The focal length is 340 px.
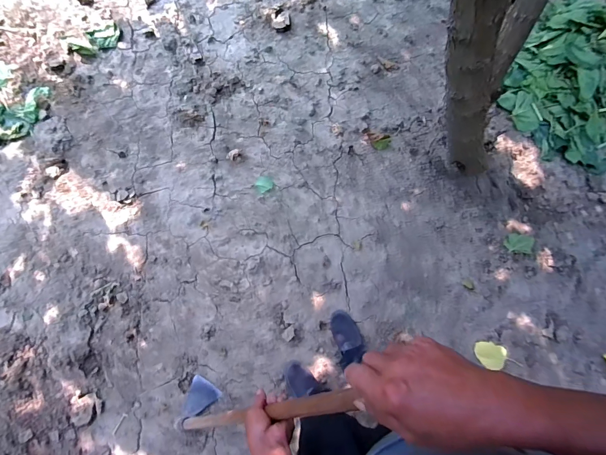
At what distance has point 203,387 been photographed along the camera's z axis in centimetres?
124.3

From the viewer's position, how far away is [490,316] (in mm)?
1394

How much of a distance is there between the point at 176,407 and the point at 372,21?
192.3 cm

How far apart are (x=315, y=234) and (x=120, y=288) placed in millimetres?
785

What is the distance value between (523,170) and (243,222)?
1.31 m

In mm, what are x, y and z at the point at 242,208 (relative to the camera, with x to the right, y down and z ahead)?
(-250, -78, 1384)

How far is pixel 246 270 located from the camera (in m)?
1.34

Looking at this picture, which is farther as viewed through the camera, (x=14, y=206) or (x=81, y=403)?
(x=14, y=206)

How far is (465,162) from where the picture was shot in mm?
1034

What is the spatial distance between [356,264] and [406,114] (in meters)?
0.75

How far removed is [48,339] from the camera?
1220 millimetres

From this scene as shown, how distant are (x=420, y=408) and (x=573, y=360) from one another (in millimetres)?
1595

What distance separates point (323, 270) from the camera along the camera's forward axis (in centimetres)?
136.6

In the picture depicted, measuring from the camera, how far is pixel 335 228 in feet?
4.61

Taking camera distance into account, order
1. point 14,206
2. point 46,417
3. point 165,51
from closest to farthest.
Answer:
1. point 46,417
2. point 14,206
3. point 165,51

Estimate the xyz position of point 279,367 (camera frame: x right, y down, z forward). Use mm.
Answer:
(-89, 529, 1272)

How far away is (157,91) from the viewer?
4.956 ft

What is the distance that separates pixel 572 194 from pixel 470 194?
539 mm

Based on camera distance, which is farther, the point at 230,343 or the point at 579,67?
the point at 579,67

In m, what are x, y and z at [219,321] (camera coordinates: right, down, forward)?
(-0.321, 0.360, 1.293)

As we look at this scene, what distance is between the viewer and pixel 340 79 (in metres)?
1.58

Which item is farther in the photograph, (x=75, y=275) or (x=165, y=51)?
(x=165, y=51)

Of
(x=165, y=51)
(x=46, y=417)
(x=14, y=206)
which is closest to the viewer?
(x=46, y=417)
